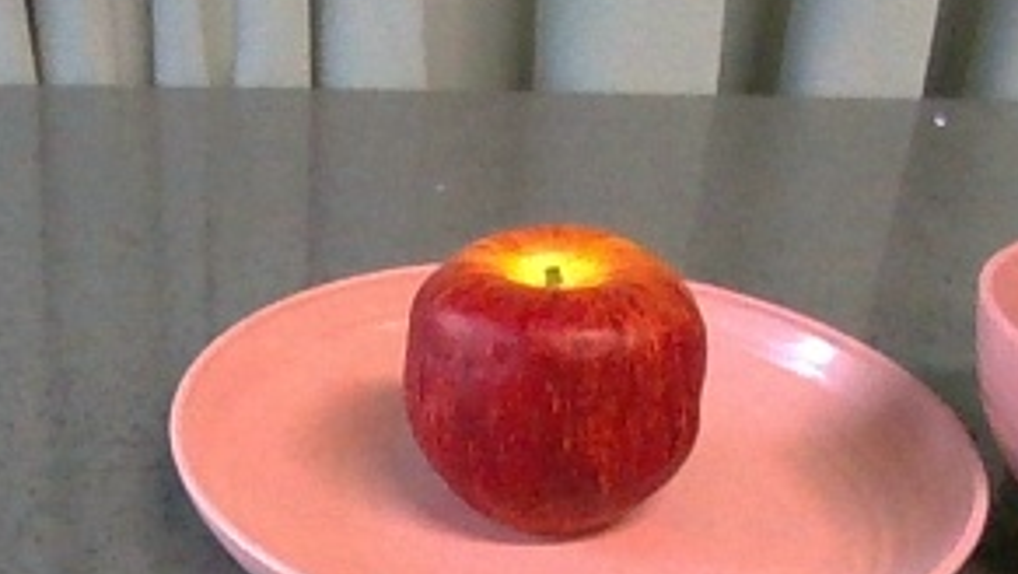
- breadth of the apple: 2.7 inches
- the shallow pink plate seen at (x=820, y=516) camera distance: 13.7 inches
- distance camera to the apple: 11.9 inches
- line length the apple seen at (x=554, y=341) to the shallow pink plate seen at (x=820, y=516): 3.7 inches
